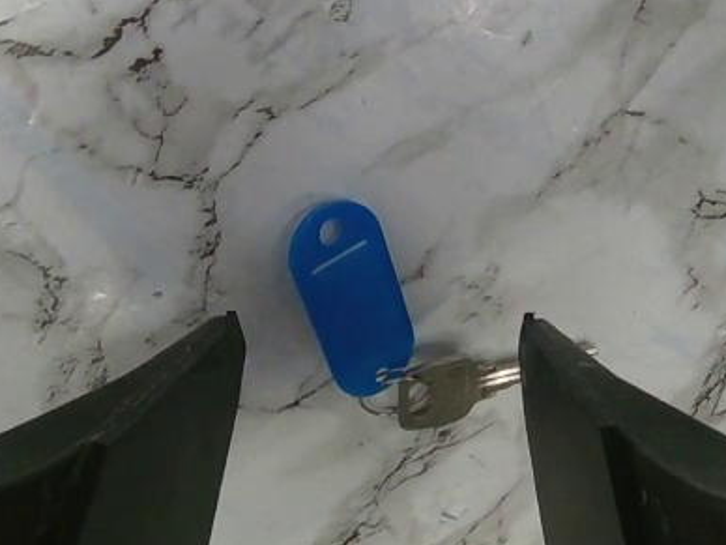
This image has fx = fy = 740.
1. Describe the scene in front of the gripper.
A blue plastic key tag lies on a white surface with a dark-veined marble pattern, with metal keys attached to it by a ring. The two dark fingers of the gripper reach in from the lower left and lower right, and the right one covers part of the keys.
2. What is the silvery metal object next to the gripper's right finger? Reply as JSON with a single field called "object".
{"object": "key"}
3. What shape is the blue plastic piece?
Oblong with rounded ends
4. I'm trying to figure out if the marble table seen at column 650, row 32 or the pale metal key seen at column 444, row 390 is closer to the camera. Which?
the marble table
